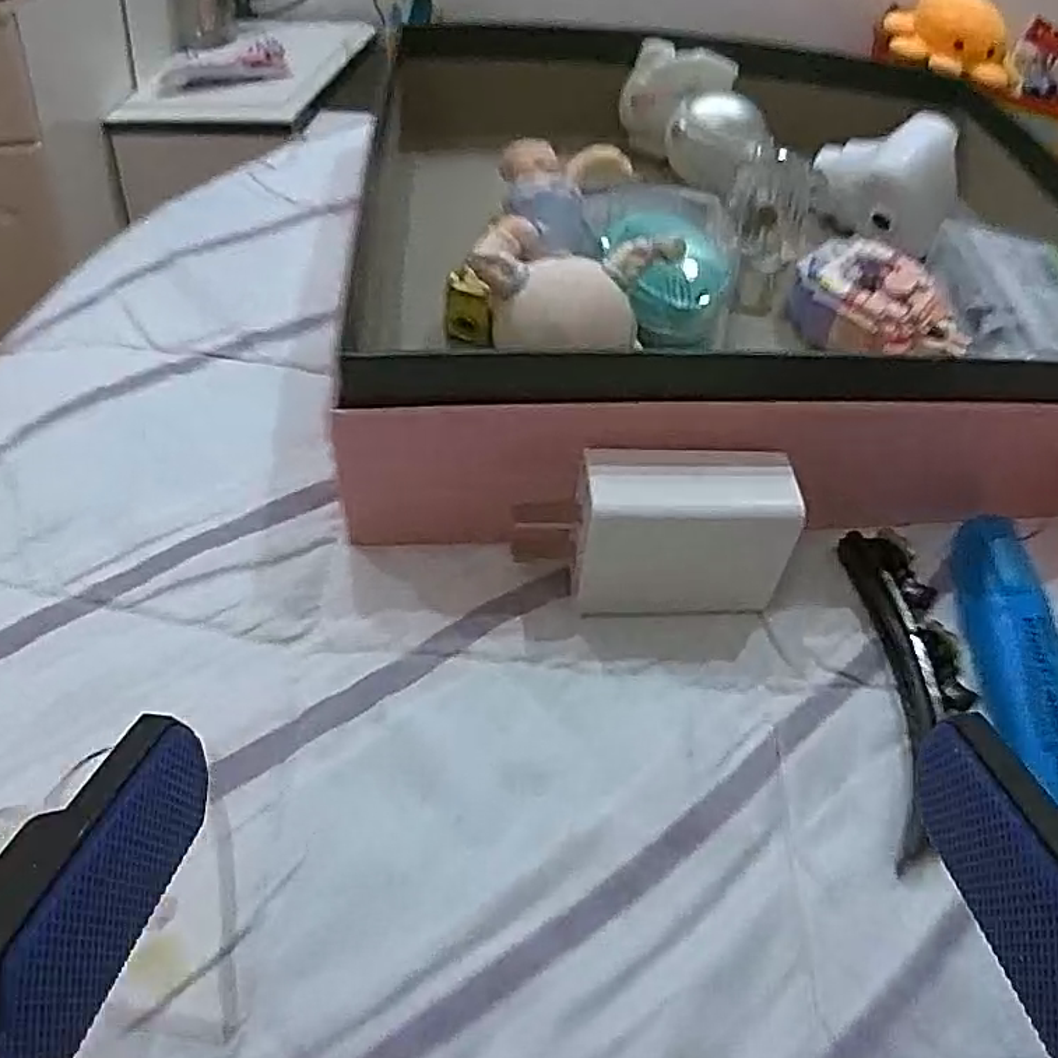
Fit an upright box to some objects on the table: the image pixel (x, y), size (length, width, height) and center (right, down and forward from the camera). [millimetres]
- white rectangular box: [658, 531]; [48, 20, 33]; [34, 4, 197] mm

